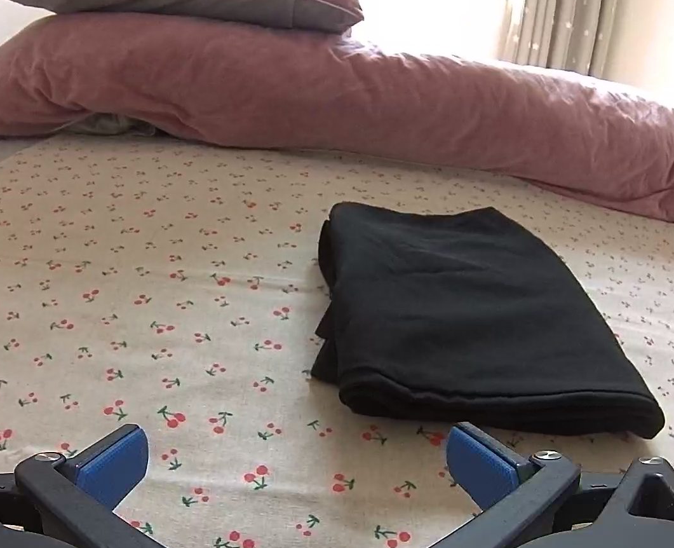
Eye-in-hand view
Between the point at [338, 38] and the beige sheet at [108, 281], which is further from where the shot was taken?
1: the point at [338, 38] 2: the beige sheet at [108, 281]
1
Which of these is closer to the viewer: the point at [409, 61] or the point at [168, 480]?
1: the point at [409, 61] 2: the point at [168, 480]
2
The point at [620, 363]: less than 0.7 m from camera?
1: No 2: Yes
2
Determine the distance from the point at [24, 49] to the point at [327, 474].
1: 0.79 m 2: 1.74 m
1
